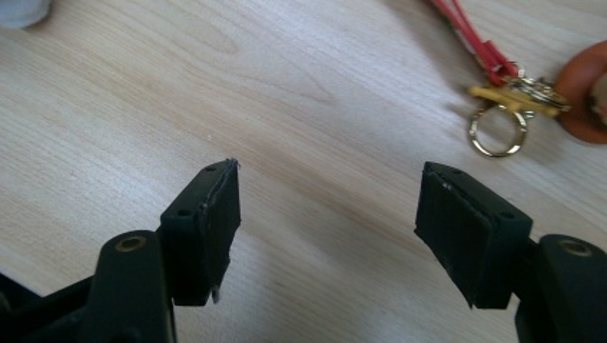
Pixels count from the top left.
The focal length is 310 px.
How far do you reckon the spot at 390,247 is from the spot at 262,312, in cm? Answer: 6.0
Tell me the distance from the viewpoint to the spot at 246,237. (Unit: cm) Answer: 13.3
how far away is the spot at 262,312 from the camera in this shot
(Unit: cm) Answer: 13.1
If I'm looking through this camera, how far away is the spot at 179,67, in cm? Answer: 13.9
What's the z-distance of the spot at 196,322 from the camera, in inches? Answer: 5.2
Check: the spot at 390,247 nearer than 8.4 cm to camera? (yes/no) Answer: no
